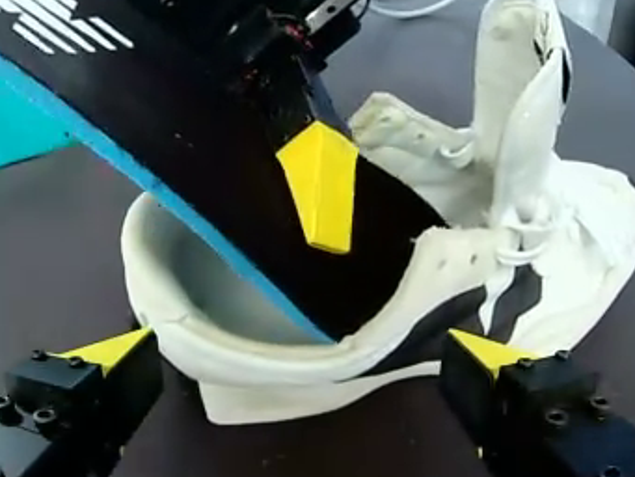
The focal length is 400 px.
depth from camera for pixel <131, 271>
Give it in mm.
128 mm.

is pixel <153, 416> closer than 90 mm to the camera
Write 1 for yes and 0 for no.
0

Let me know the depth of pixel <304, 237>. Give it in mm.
125 mm.

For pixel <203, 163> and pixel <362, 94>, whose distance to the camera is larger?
Pixel <362, 94>.

